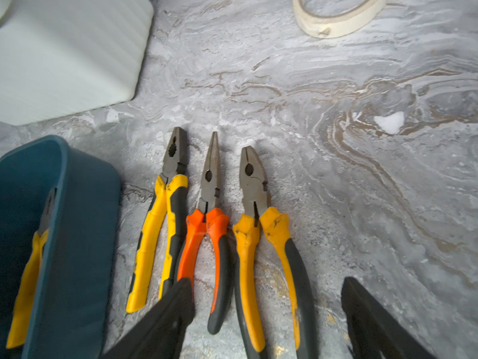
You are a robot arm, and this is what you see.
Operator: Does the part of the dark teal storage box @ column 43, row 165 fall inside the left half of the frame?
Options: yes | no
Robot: yes
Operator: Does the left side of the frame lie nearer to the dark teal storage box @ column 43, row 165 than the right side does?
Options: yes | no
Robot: yes
